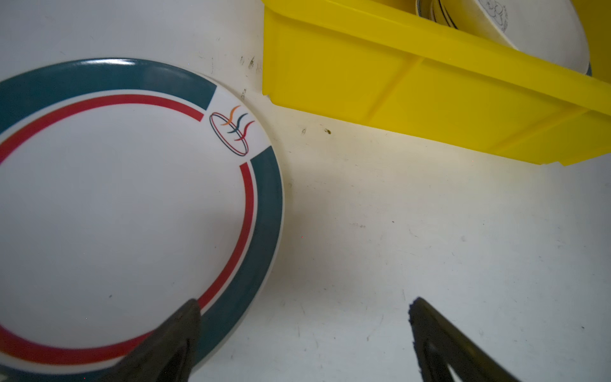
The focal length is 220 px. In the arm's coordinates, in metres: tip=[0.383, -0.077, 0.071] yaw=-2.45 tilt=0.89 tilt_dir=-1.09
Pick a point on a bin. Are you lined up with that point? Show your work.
Bin: at (359, 62)
Spot straight below the gripper: (281, 301)
Gap right in the picture ~ 0.039 m
Gap up in the picture ~ 0.141 m
Picture right, in the arm's axes = (cos(yaw), sin(yaw)) = (cos(-2.45), sin(-2.45)) = (-0.770, -0.638)
Picture up, in the arm's axes = (-sin(yaw), cos(yaw)) = (0.638, -0.770)
Move = gap right * picture right + gap up * picture up = 0.039 * (-0.770, -0.638) + 0.141 * (0.638, -0.770) = (0.060, -0.133) m
Target = tip + move = (0.383, -0.077) + (0.060, -0.133) = (0.443, -0.210) m
Distance to move = sqrt(0.060**2 + (-0.133)**2) = 0.146 m
Lined up (within 0.02 m)? 0.146 >= 0.02, so no
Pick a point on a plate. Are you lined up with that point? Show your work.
Plate: at (143, 210)
Spot straight below the gripper: (281, 301)
Gap right in the picture ~ -0.094 m
Gap up in the picture ~ 0.052 m
Picture right, in the arm's axes = (cos(yaw), sin(yaw)) = (cos(-2.45), sin(-2.45)) = (-0.770, -0.638)
Picture up, in the arm's axes = (-sin(yaw), cos(yaw)) = (0.638, -0.770)
Move = gap right * picture right + gap up * picture up = -0.094 * (-0.770, -0.638) + 0.052 * (0.638, -0.770) = (0.106, 0.020) m
Target = tip + move = (0.383, -0.077) + (0.106, 0.020) = (0.489, -0.057) m
Distance to move = sqrt(0.106**2 + 0.020**2) = 0.108 m
Lined up (within 0.02 m)? 0.108 >= 0.02, so no
